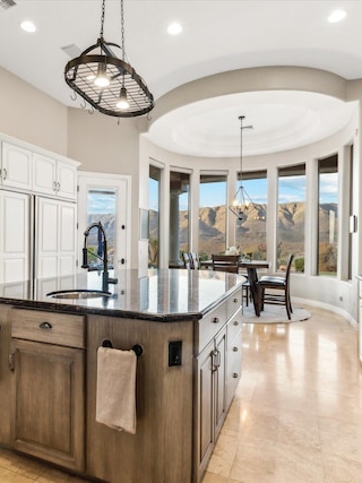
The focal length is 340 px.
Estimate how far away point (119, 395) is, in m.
1.50
